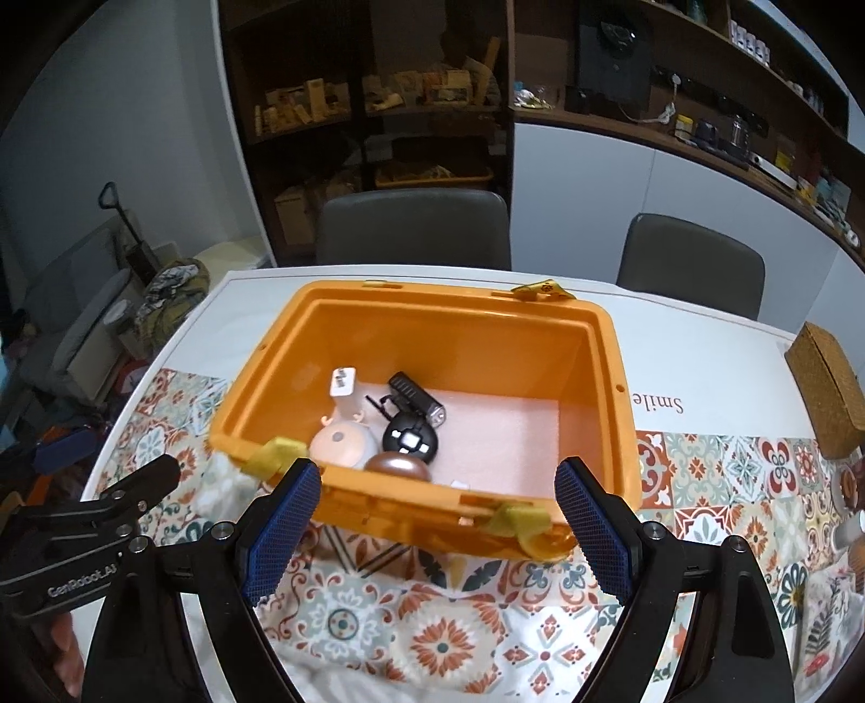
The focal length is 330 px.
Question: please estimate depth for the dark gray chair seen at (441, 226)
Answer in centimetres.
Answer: 58.1 cm

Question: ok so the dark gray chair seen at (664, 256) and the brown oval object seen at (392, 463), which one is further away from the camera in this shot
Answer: the dark gray chair

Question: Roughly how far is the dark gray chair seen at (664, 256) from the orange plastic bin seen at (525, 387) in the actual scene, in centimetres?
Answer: 41.7 cm

